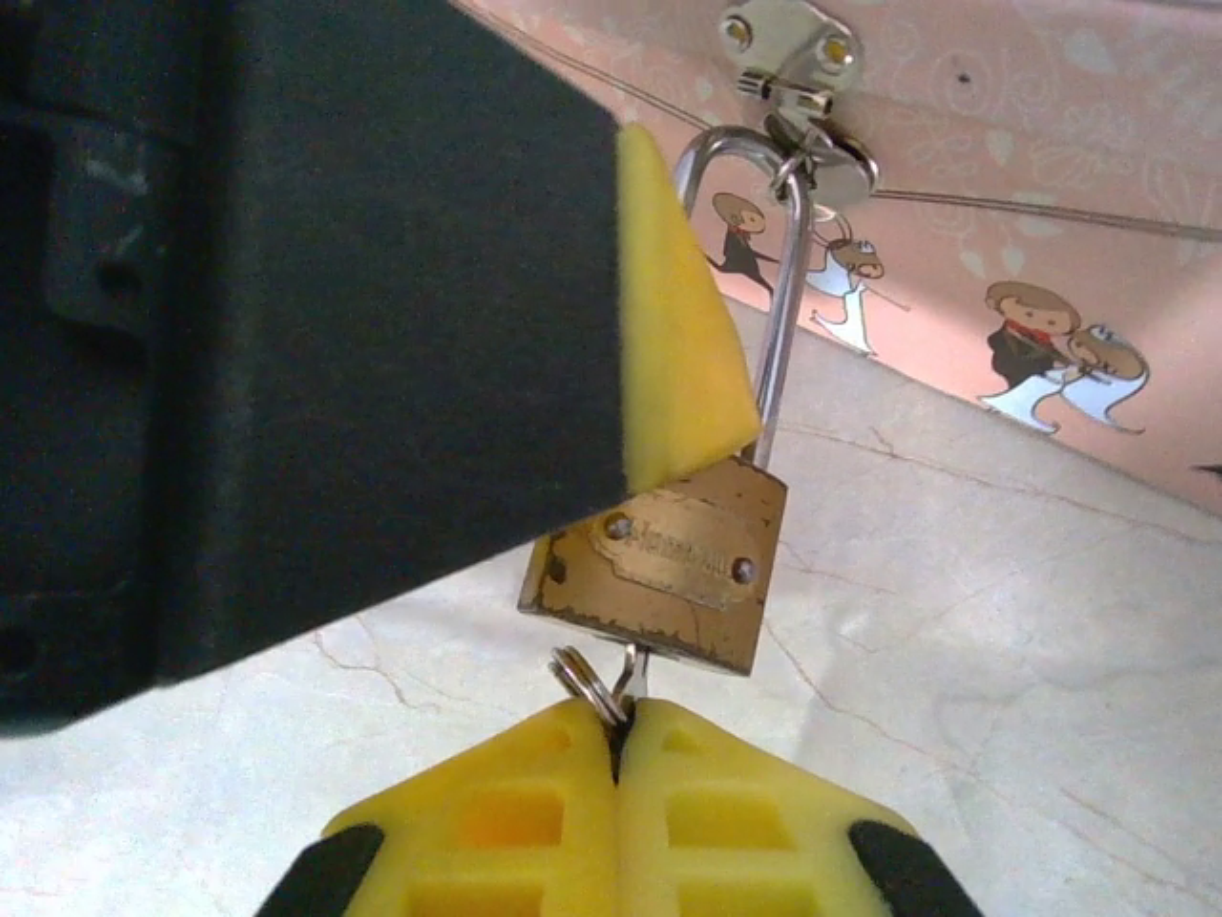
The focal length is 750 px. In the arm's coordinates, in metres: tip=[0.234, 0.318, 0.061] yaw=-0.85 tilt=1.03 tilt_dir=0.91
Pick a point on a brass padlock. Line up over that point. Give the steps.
Brass padlock: pixel (659, 562)
Where the gripper would land: (614, 744)
Offset right in the image ≈ 0.010 m
Offset up in the image ≈ 0.016 m
Image right, in the arm's axes = (cos(yaw), sin(yaw)) = (cos(-0.85), sin(-0.85)) = (0.660, -0.751)
Image up, in the arm's axes = (-sin(yaw), cos(yaw)) = (0.751, 0.660)
Move = offset right × image right + offset up × image up = 0.010 × (0.660, -0.751) + 0.016 × (0.751, 0.660) = (0.019, 0.003) m
Target = tip + move = (0.234, 0.318) + (0.019, 0.003) = (0.253, 0.321) m
Distance to move = √(0.019² + 0.003²) = 0.019 m
Lined up to begin with (within 0.02 m)? 0.019 < 0.02, so yes
